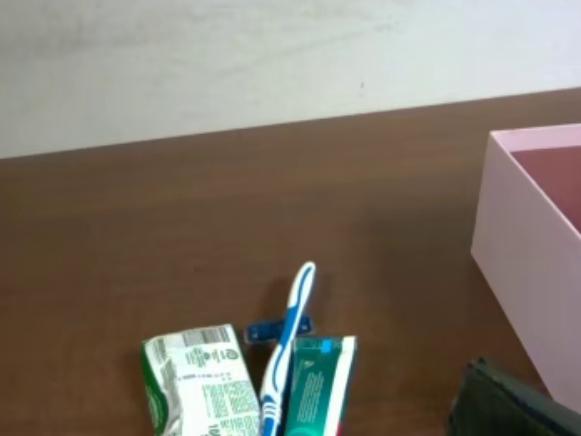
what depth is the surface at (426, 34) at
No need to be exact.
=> Roughly 594 mm from the viewpoint.
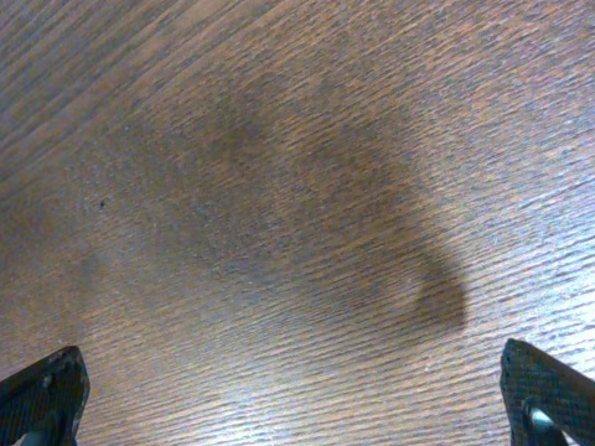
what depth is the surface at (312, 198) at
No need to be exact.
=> Roughly 116 mm from the viewpoint.
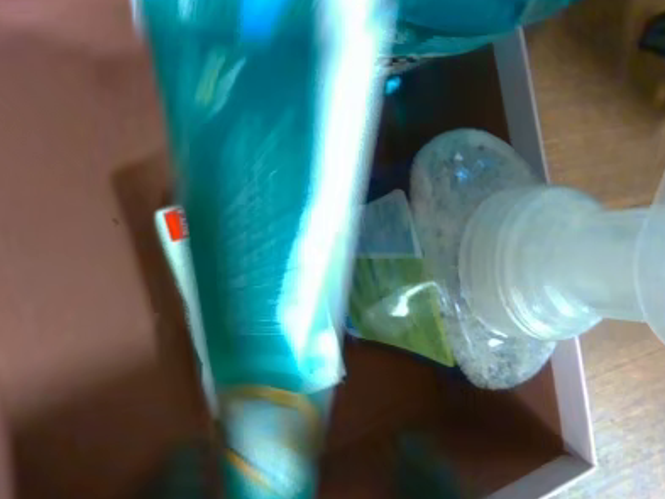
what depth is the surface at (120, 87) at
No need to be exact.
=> Roughly 219 mm from the viewpoint.
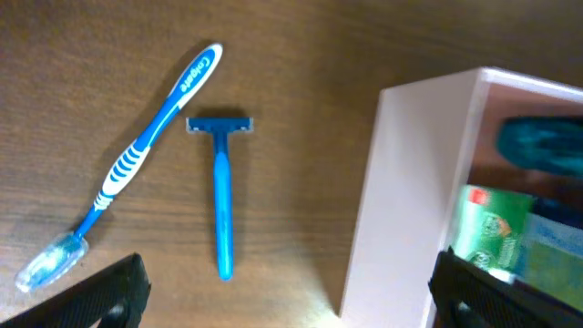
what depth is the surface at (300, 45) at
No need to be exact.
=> Roughly 210 mm from the viewpoint.
